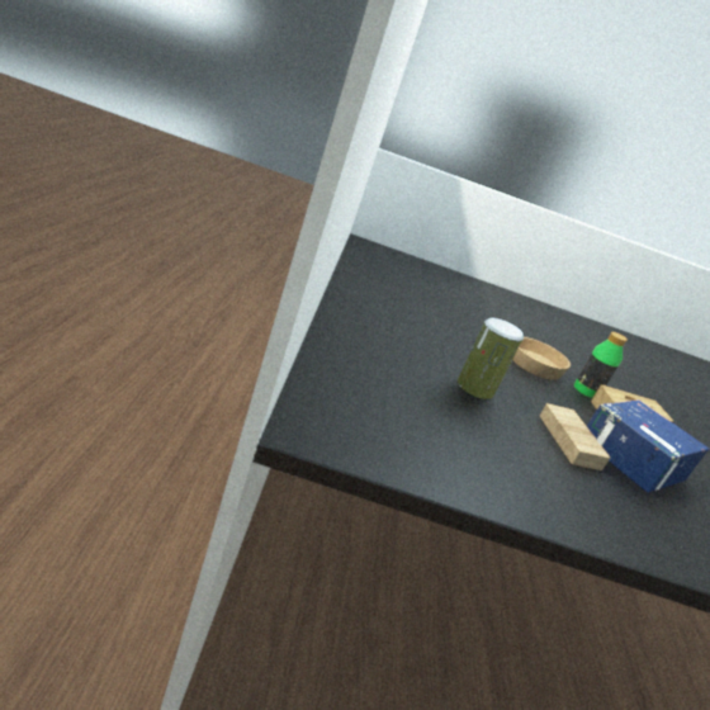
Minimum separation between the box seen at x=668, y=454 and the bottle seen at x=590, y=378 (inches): 4.2in
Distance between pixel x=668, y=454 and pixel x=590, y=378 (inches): 11.3in
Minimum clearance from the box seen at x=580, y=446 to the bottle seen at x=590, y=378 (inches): 6.5in
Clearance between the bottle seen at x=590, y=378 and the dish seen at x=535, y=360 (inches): 0.9in
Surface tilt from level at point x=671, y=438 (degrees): 0°
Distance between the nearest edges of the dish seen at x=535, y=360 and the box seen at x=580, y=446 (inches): 6.0in
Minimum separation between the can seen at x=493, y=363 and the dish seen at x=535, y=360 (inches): 6.5in
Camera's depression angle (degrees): 26°
